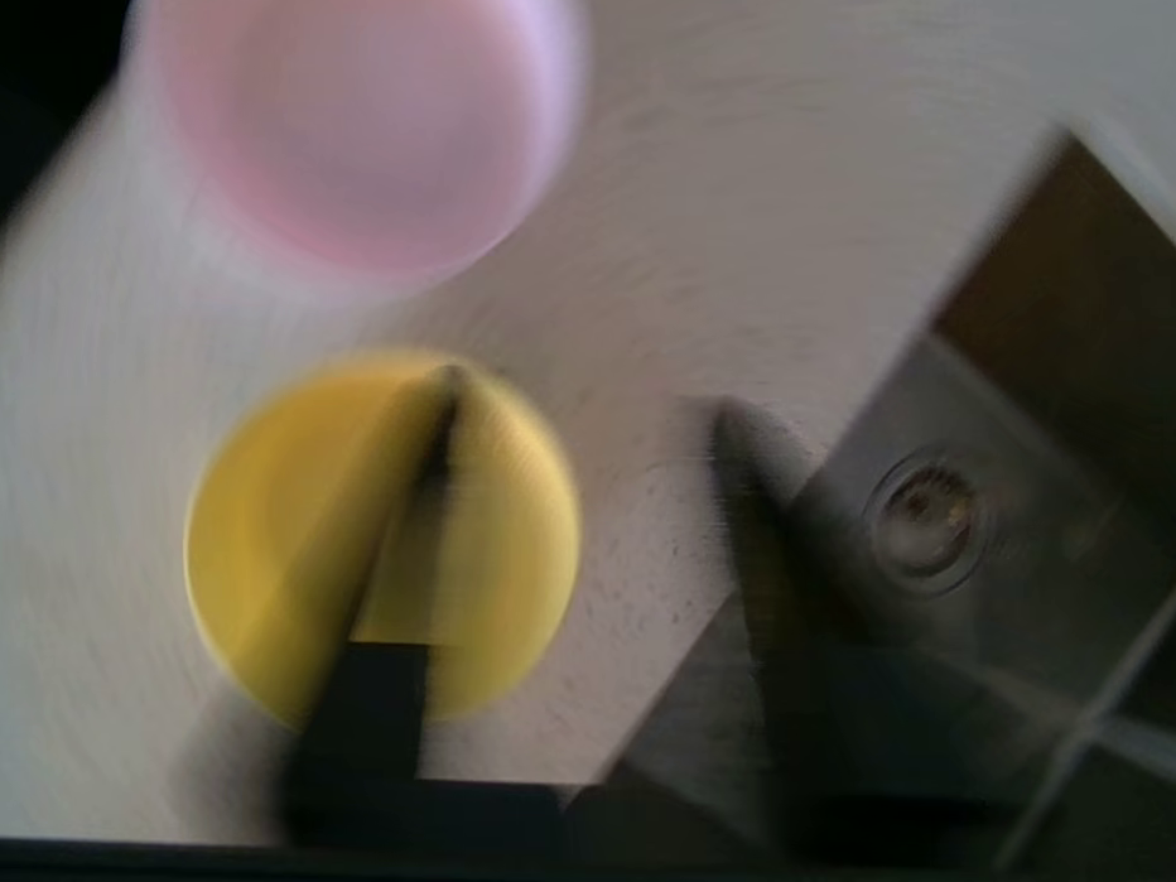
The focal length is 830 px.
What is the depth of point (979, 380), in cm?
63.2
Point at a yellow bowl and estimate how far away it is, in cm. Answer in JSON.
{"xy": [283, 463], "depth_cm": 28.7}
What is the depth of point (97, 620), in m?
0.28
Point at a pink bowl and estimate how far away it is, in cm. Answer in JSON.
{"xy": [372, 91], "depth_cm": 27.1}
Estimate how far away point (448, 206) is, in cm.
27.7
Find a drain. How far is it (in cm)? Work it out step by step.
Pixel: (928, 517)
Opposite edges: (927, 459), (927, 593)
Size in pixels = 593 − 459 = 134 px
Physical size ≈ 10.4 cm
Distance from the camera = focal length × physical size ÷ size in pixels = 830 × 10.4 ÷ 134 = 64.4 cm
